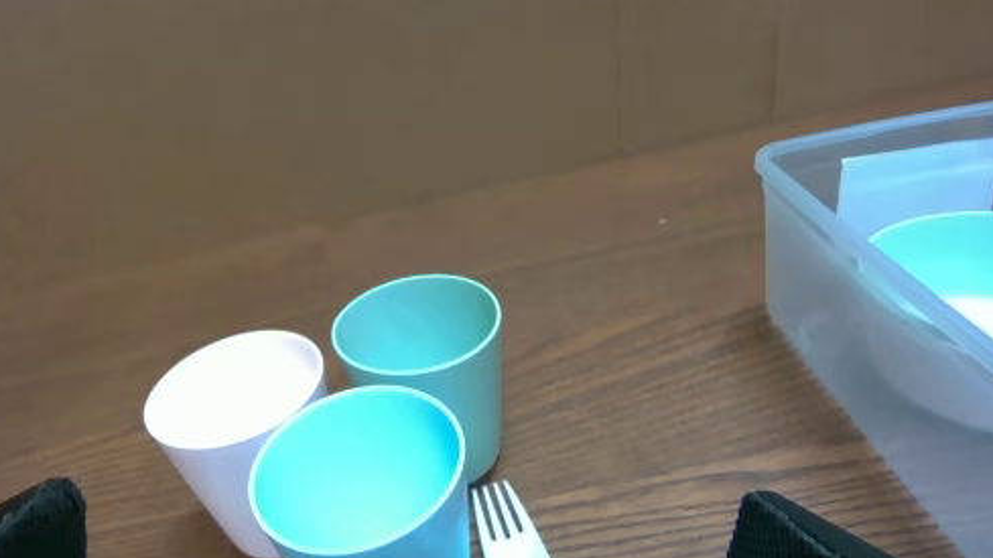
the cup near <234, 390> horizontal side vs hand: left
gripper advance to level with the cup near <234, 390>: 7.0 inches
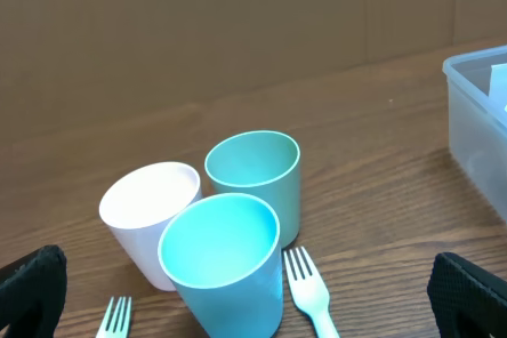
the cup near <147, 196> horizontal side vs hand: left
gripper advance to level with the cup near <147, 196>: 7.0 inches
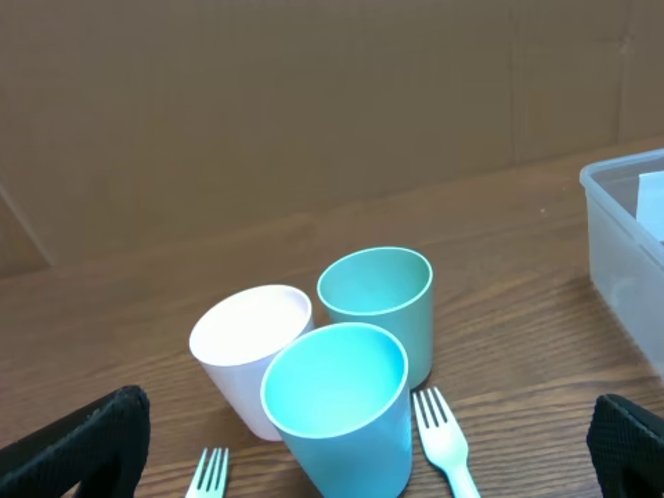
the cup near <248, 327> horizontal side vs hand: left
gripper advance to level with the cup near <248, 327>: 7.0 inches
